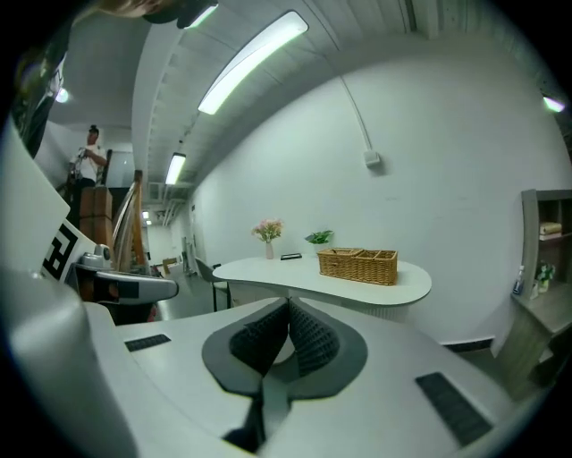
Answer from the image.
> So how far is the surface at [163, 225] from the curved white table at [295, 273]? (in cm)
560.6 cm
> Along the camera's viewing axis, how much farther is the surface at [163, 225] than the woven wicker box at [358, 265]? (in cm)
343.7 cm
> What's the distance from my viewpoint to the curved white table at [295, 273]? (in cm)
67.1 cm
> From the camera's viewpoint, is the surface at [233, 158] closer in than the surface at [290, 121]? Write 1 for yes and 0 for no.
0
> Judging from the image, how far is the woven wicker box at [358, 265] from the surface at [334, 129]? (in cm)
102.2 cm
